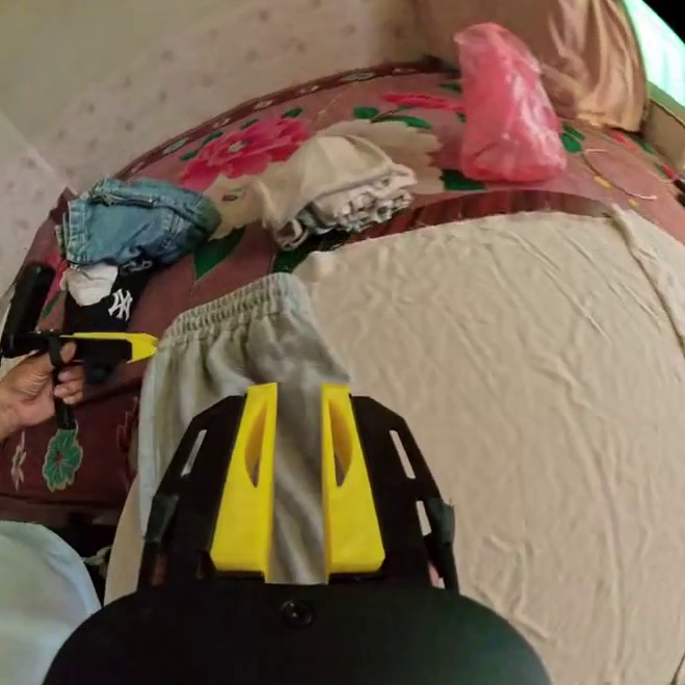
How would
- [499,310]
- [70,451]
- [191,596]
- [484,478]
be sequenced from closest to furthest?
[191,596] < [484,478] < [499,310] < [70,451]

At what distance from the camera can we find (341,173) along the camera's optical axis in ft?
1.457

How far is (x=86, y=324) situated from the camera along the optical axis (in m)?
0.455

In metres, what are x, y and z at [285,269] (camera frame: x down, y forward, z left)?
(-0.123, 0.474, 0.092)

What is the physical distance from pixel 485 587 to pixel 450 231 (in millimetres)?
376

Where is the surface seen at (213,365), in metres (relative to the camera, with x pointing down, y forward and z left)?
(0.021, 0.278, 0.132)

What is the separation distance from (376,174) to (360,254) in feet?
0.633

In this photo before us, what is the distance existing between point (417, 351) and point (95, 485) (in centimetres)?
59.2

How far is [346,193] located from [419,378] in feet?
1.051

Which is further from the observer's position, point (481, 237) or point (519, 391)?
point (481, 237)

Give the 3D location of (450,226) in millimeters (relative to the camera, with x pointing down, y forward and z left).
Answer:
(-149, 351, -139)

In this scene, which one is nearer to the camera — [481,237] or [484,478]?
[484,478]

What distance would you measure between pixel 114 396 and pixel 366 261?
1.735ft

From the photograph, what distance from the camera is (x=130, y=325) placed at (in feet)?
1.740

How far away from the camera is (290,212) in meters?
0.445

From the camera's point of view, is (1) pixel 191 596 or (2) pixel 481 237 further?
(2) pixel 481 237

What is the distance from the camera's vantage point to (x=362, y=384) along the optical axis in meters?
0.275

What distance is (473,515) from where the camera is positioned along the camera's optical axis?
0.680 feet

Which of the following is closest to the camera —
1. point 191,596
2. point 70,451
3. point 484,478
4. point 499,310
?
point 191,596

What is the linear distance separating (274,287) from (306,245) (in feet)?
0.682

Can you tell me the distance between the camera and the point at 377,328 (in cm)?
30.3

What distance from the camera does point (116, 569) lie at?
0.747 feet

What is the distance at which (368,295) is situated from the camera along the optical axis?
1.067 feet
